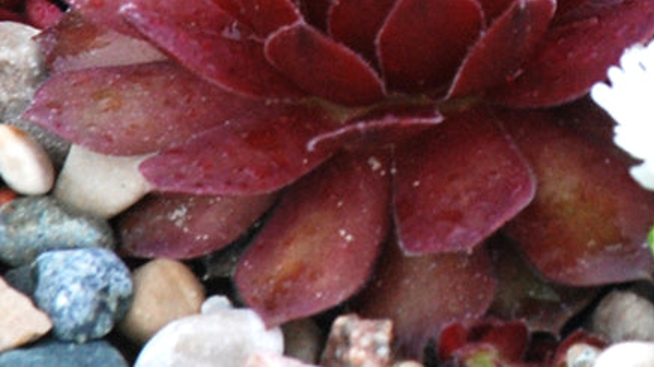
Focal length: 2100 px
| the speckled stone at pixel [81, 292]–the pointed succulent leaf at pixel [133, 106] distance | 3cm. |
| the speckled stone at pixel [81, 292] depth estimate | 34cm. |
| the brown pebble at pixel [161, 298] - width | 1cm. |
